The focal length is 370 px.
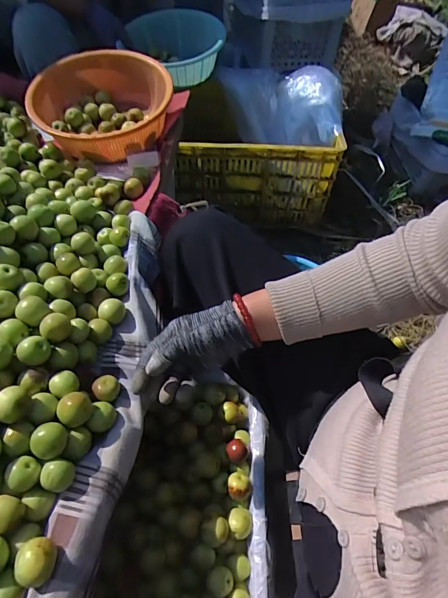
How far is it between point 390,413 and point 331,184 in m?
0.927

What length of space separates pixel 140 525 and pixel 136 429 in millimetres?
172

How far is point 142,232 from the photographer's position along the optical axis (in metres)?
0.591

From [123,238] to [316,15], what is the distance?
121.8cm

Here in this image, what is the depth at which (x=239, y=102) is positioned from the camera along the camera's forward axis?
4.037 feet

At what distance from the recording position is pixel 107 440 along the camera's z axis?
0.416 metres

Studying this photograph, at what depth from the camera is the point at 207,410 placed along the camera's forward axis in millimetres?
592

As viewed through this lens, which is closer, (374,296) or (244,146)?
(374,296)

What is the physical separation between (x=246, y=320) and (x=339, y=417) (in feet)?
0.435

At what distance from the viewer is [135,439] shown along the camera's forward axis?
43.6 centimetres

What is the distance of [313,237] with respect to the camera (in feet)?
3.902

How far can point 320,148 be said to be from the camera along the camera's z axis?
1006 millimetres

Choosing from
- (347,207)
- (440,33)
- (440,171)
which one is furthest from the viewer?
(440,33)

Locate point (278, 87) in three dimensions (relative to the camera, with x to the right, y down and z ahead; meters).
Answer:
(0.186, -0.719, 1.266)

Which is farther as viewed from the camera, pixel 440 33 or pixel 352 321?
pixel 440 33

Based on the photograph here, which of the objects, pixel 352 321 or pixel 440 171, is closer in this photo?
pixel 352 321

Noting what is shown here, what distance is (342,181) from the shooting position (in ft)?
3.990

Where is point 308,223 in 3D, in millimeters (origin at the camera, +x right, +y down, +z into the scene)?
(273, -243, 1210)

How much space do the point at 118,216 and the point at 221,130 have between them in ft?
2.917

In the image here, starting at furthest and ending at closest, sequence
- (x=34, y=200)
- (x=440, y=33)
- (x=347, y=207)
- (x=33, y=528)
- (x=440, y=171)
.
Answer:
(x=440, y=33) > (x=440, y=171) > (x=347, y=207) > (x=34, y=200) > (x=33, y=528)

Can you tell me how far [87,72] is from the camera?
839 millimetres

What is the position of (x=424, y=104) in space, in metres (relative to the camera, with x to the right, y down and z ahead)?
(0.726, -0.703, 1.352)

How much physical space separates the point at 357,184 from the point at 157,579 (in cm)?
117.3
